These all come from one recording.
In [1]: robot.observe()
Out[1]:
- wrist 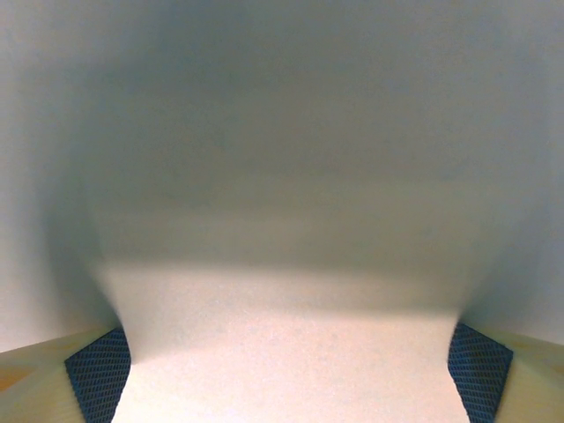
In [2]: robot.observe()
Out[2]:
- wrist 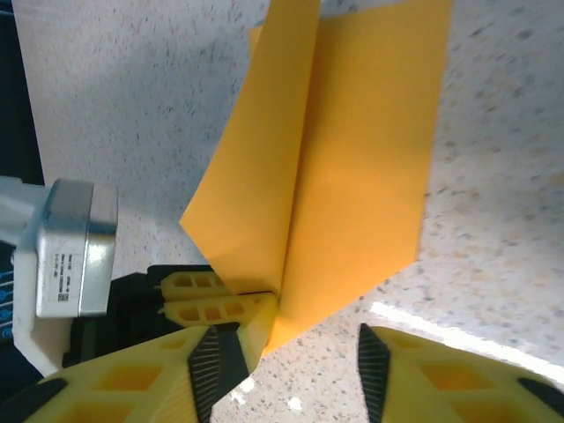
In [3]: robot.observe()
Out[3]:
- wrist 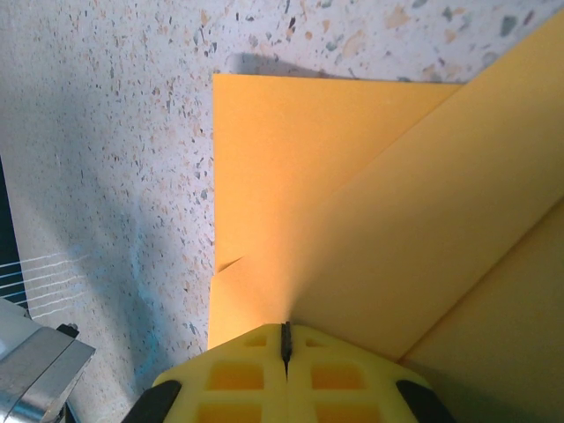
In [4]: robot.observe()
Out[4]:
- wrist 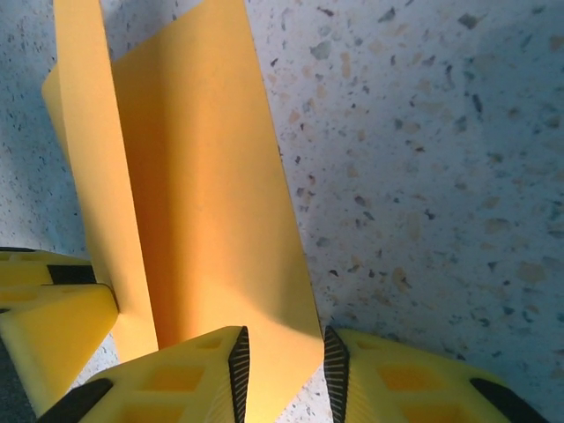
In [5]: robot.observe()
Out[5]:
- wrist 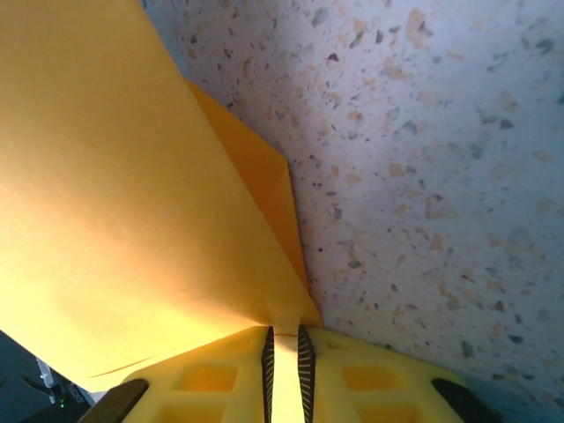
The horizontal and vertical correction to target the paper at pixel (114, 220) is 4.3 cm left and 3.4 cm up.
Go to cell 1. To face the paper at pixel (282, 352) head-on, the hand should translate 0.2 cm left and 0.3 cm down.
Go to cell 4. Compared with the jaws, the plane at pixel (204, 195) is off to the left.
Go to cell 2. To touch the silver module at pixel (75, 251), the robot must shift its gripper 7.3 cm left, 0.9 cm up and 3.1 cm forward.
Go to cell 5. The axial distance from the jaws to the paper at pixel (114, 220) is 0.7 cm.
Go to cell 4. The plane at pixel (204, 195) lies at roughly 10.4 cm from the camera.
